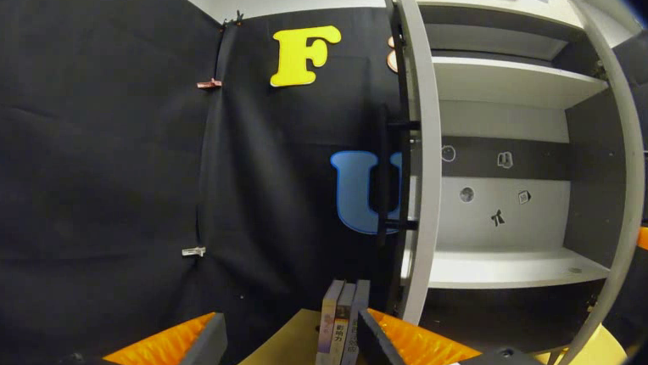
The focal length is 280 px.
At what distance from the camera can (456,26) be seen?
0.511 meters

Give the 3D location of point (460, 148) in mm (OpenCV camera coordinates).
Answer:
(376, -106, 675)

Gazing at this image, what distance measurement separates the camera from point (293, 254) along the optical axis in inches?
39.50

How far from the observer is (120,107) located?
0.573 metres

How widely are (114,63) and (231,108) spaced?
54.3 centimetres

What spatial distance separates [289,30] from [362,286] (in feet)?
3.894

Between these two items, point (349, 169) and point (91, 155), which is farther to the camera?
point (349, 169)

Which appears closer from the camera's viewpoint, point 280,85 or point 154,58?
point 154,58

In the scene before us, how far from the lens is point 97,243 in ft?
1.667

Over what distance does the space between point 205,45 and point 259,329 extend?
4.636 feet

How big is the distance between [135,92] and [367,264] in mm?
1030

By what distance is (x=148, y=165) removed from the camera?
0.697 meters

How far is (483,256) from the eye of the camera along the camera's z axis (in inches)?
22.08

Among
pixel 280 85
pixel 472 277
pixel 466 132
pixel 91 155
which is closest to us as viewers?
pixel 472 277

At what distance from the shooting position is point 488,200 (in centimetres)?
64.7

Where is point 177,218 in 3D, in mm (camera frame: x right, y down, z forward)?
(-499, 141, 827)

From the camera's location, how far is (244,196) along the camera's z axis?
40.63 inches

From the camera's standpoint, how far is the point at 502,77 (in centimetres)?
46.3

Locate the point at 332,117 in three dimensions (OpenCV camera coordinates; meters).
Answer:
(0.038, -0.280, 1.009)

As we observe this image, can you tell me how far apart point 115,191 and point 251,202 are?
531mm

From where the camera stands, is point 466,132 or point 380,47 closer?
point 466,132

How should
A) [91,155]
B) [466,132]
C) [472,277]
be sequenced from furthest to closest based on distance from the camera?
[466,132], [91,155], [472,277]

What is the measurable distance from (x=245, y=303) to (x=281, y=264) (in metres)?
0.277
